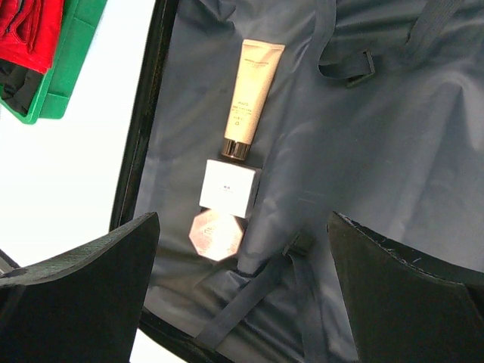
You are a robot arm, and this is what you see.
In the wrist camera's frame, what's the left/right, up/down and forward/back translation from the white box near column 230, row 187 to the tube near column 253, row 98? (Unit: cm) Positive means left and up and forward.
(-2.7, 10.6, 1.1)
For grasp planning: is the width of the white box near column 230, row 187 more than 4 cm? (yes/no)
yes
